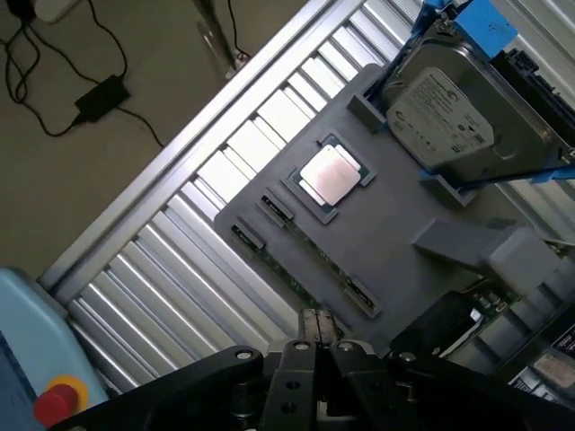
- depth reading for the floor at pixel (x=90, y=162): 46 in
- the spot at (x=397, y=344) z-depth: 11 in
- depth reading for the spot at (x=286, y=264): 13 in
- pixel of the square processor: (x=330, y=173)
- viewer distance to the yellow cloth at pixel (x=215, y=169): not found
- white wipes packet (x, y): not in the image
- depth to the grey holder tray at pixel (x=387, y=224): 13 in
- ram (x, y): (x=305, y=266)
